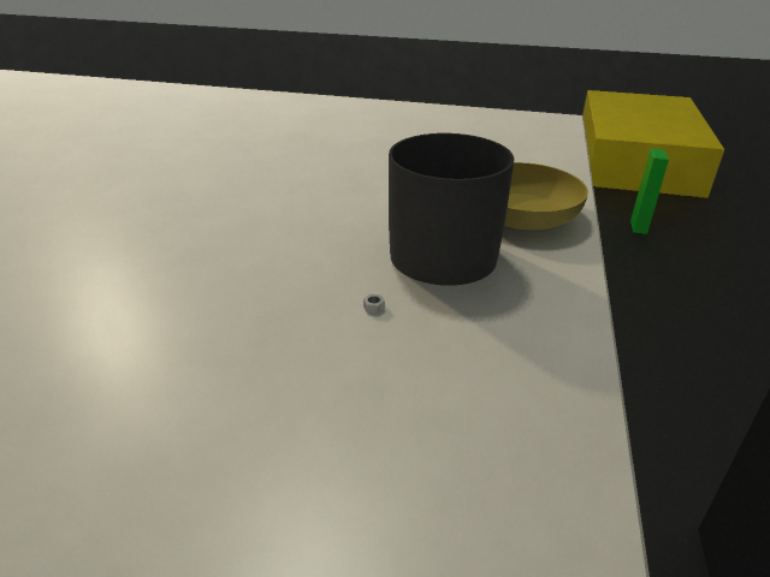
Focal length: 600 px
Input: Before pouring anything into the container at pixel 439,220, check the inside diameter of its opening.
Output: ~0.083 m
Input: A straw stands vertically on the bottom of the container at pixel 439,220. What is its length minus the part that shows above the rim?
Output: ~0.079 m
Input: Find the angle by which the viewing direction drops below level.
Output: ~34°
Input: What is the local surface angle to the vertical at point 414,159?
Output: ~0°
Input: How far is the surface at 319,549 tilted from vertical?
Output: ~90°
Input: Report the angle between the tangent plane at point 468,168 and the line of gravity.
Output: ~1°
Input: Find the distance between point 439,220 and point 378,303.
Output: ~0.069 m
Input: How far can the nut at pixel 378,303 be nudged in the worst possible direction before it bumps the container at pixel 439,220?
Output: ~0.038 m
